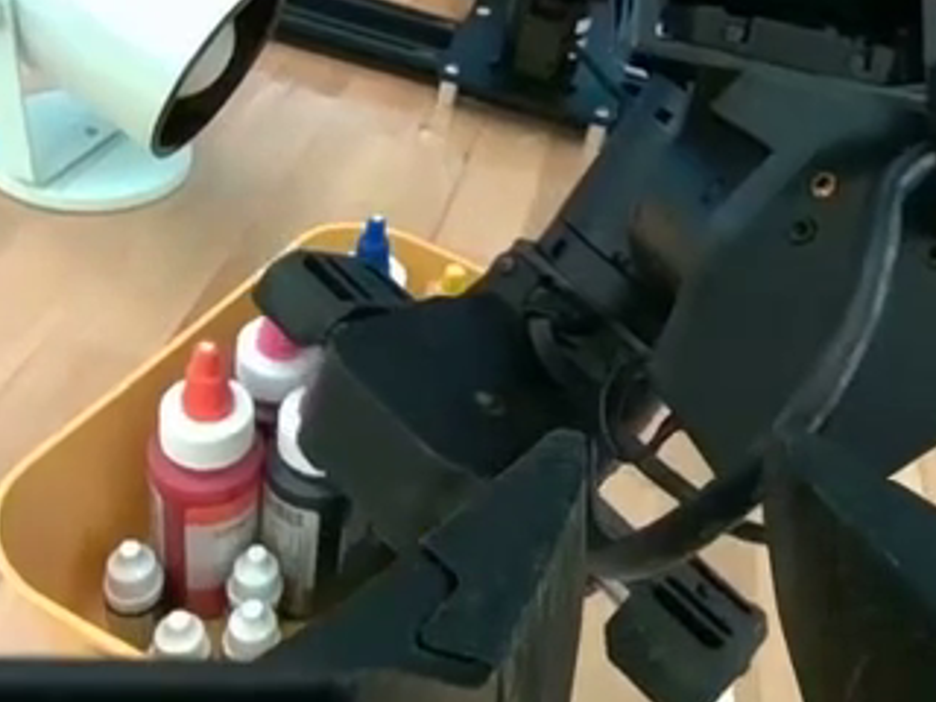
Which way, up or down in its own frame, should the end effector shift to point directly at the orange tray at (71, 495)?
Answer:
For pointing at the orange tray at (71, 495), the required vertical shift in the gripper's frame is down.
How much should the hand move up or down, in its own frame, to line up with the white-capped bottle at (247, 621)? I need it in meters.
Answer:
The up/down offset of the white-capped bottle at (247, 621) from the tool axis, in gripper coordinates, is 0.139 m down.
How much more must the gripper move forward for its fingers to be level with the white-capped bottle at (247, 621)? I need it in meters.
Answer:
Approx. 0.151 m.
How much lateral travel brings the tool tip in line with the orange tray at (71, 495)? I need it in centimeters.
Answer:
17.3 cm to the left to line up with the orange tray at (71, 495).
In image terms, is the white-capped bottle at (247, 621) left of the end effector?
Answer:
Yes.
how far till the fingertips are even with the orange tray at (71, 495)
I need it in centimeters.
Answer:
Still 16.0 cm.
